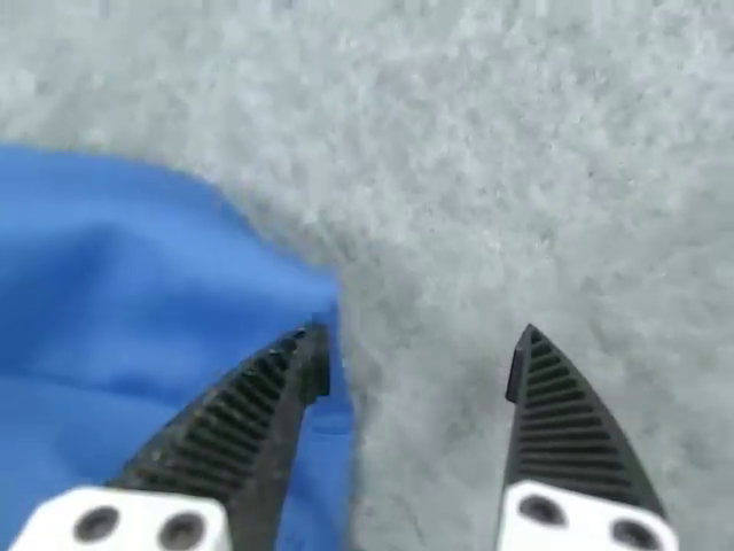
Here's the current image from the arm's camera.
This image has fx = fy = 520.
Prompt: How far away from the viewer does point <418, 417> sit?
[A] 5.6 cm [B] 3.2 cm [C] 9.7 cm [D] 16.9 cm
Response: [D] 16.9 cm

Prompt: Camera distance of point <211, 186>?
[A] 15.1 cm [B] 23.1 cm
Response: [A] 15.1 cm

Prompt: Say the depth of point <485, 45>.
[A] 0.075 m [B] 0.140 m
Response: [B] 0.140 m

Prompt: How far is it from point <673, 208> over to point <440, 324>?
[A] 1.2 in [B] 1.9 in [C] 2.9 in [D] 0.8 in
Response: [C] 2.9 in

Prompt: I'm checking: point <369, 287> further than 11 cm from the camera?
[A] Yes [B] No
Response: [A] Yes

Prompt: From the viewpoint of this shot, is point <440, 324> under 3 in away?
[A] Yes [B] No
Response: [B] No

